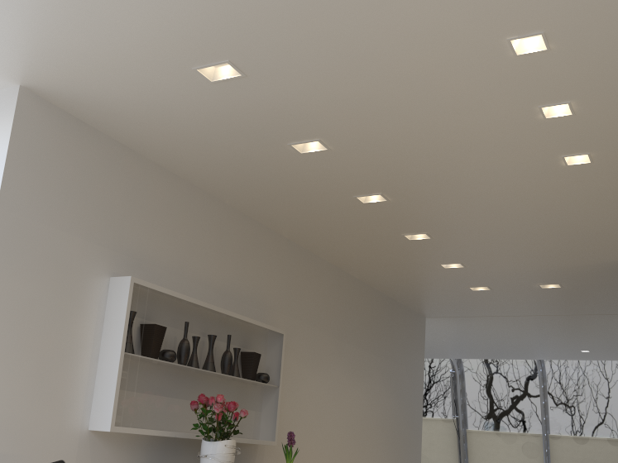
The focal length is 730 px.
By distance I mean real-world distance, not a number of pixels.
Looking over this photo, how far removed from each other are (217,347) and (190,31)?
8.16ft

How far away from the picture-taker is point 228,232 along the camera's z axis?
5.68 meters

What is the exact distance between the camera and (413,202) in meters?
5.38

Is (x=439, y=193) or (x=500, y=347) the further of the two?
(x=500, y=347)

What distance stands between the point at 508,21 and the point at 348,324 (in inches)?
188

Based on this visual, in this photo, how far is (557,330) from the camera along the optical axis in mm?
9791

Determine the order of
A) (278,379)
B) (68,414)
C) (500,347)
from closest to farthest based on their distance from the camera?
(68,414)
(278,379)
(500,347)

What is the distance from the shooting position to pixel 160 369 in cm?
458

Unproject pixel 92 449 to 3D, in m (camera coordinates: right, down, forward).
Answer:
(-1.27, 1.28, 4.24)

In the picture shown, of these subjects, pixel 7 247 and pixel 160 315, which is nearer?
pixel 7 247

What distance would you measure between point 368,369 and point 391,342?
75 centimetres

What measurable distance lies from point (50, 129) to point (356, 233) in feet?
9.34

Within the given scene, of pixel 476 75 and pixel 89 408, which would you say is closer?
pixel 476 75

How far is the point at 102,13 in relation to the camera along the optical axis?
3270 millimetres

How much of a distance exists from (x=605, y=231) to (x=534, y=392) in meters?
8.80

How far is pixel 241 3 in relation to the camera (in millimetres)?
3130

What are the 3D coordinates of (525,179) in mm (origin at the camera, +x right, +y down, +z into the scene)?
(1399, -332, 4797)

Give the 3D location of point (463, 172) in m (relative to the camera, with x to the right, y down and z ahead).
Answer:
(0.99, -0.38, 4.75)

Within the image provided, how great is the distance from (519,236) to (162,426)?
3207 millimetres

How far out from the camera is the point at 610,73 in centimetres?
348

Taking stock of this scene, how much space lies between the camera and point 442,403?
47.7 feet

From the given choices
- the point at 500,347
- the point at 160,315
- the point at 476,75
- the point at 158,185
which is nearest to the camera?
the point at 476,75

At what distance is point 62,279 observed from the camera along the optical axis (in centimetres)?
414
